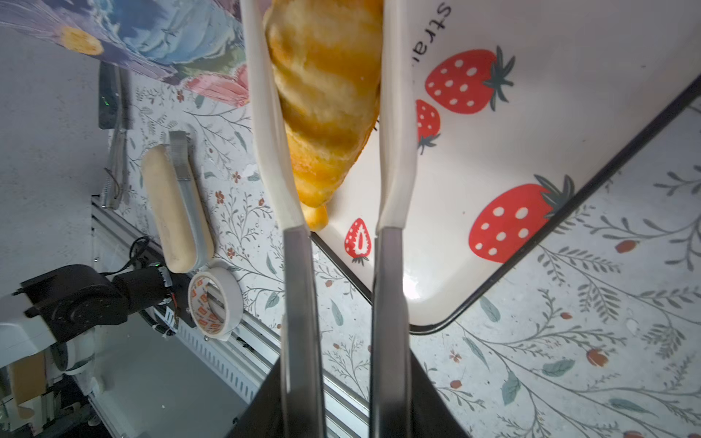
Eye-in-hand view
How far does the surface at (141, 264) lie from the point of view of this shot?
Around 445 mm.
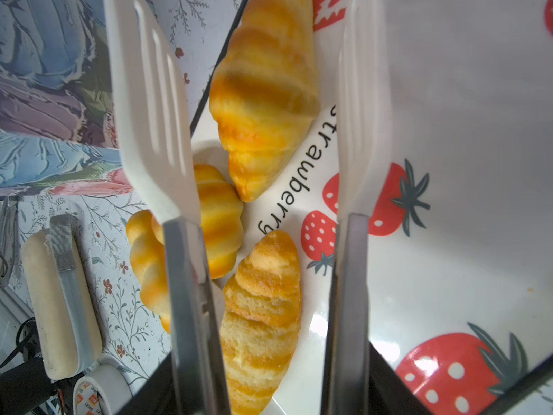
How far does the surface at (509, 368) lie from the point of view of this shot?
Around 125 mm.
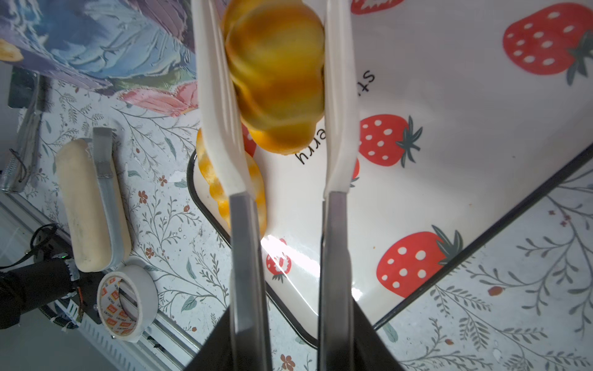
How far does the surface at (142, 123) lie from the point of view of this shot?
Around 302 mm.
